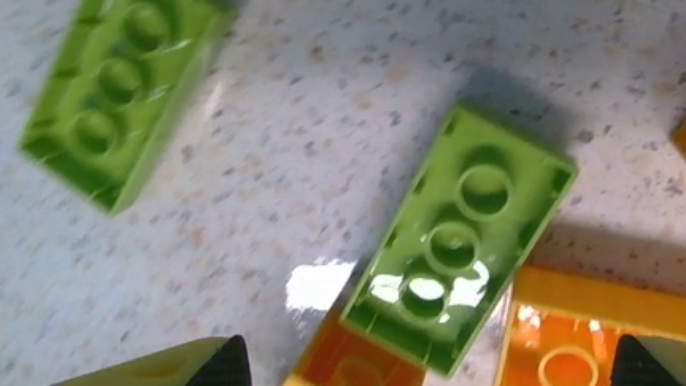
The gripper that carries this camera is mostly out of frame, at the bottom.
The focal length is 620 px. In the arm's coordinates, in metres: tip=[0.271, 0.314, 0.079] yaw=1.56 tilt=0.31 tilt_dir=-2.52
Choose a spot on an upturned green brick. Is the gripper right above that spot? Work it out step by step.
Upturned green brick: at (459, 239)
Spot straight below the gripper: (473, 236)
Error right in the picture ≈ -0.004 m
Error up in the picture ≈ -0.002 m
Picture right, in the arm's axes = (cos(yaw), sin(yaw)) = (cos(1.56), sin(1.56)) = (0.011, 1.000)
Picture up, in the arm's axes = (-sin(yaw), cos(yaw)) = (-1.000, 0.011)
Move = error right * picture right + error up * picture up = -0.004 * (0.011, 1.000) + (-0.002) * (-1.000, 0.011) = (0.002, -0.004) m
Goal = tip + move = (0.271, 0.314) + (0.002, -0.004) = (0.273, 0.310) m
Length of the move = sqrt(0.002^2 + (-0.004)^2) = 0.004 m
Lined up (within 0.02 m)? 0.004 < 0.02, so yes
